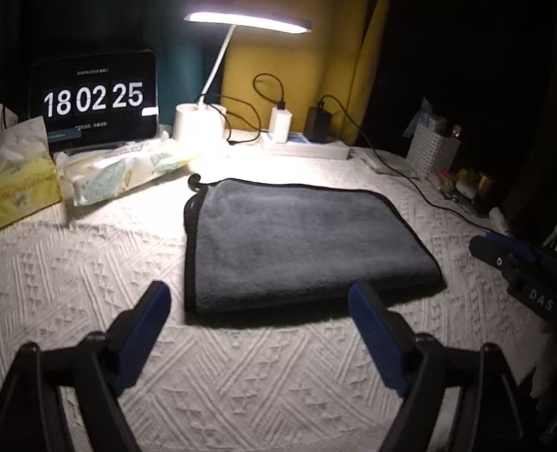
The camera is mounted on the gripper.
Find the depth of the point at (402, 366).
67 millimeters
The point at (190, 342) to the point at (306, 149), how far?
416 millimeters
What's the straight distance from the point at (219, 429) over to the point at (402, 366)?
139 millimeters
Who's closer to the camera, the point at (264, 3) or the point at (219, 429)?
the point at (219, 429)
